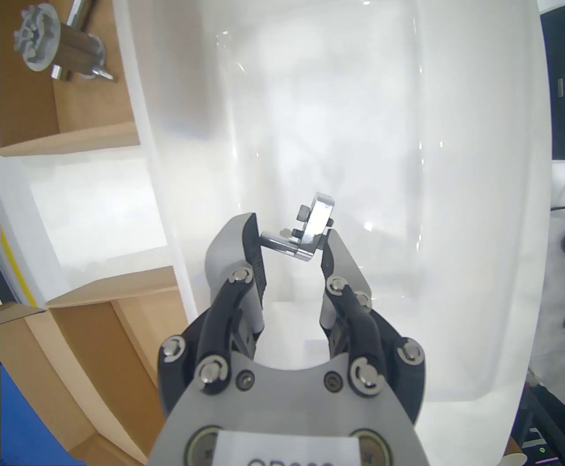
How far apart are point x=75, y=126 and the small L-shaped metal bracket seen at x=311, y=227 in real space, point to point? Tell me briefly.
About 30 cm apart.

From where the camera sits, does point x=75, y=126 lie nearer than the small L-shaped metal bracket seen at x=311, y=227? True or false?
false

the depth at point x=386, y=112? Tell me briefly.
Depth: 17 cm.

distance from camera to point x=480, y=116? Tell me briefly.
It's roughly 16 cm from the lens.

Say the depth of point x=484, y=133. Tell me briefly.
Estimated at 16 cm.

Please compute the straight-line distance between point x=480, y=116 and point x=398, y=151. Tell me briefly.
I get 7 cm.

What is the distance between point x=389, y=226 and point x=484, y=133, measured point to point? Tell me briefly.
Around 11 cm.

